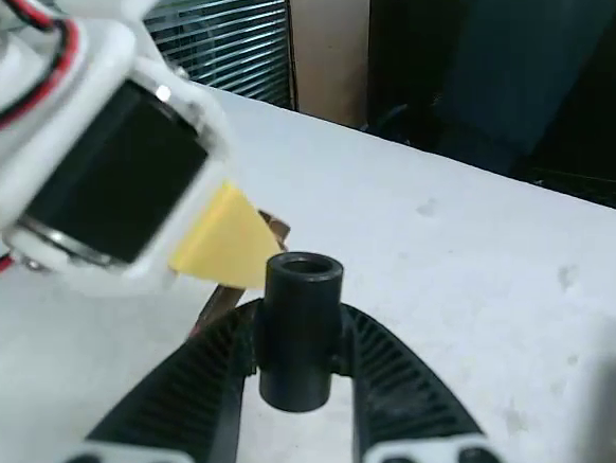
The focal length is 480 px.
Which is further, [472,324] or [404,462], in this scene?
[472,324]

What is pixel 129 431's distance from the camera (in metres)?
0.082

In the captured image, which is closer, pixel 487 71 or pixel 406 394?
pixel 406 394

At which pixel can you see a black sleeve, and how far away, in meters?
[304,292], 0.114 meters

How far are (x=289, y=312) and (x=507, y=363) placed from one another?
0.621 ft

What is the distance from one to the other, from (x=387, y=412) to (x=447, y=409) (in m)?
0.011

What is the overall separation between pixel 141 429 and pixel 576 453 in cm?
21.7

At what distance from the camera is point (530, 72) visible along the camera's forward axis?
347mm

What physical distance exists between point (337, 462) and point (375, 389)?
13.9 centimetres

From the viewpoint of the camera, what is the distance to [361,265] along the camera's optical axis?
1.046 feet

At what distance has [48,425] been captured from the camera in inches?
8.68

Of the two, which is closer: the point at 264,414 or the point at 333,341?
the point at 333,341

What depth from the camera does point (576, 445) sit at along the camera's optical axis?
226mm

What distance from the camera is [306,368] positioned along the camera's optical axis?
0.120 metres

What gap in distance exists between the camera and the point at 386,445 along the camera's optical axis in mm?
81

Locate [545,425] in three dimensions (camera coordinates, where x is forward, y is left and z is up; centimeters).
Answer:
(23.3, -11.4, -9.3)

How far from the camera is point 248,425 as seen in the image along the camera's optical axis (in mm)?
226

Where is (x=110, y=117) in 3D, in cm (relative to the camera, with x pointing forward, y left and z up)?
(9.8, 4.0, 2.3)
